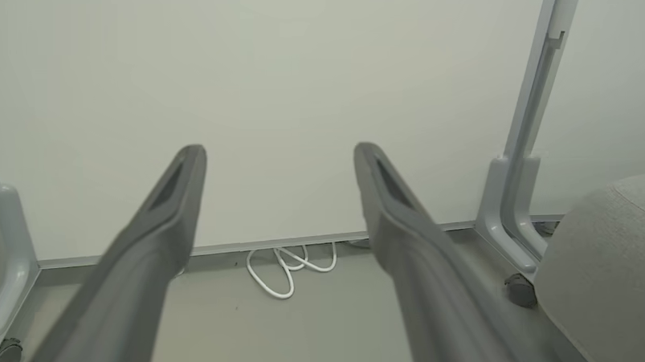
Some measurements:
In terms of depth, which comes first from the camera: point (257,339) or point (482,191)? point (257,339)
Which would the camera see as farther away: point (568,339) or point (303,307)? point (303,307)
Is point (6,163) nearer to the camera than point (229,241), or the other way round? point (6,163)
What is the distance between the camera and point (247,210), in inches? 30.7
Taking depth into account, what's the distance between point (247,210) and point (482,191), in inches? 20.4
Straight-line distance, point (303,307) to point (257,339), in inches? 4.3
